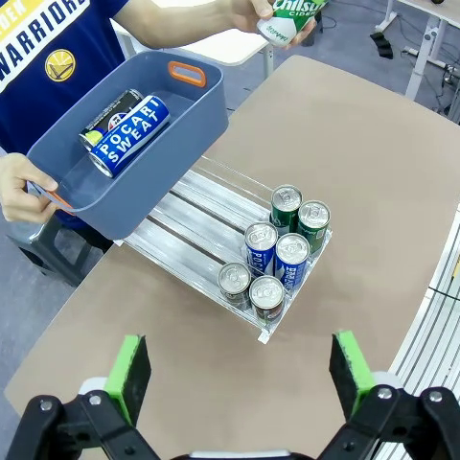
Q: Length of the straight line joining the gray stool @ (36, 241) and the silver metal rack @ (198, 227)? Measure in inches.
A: About 38.3 inches.
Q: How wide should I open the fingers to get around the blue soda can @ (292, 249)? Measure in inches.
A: About 1.8 inches across.
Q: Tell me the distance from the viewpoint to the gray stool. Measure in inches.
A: The camera is 50.6 inches from the gray stool.
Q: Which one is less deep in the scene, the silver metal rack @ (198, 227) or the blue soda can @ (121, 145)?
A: The blue soda can, it seems.
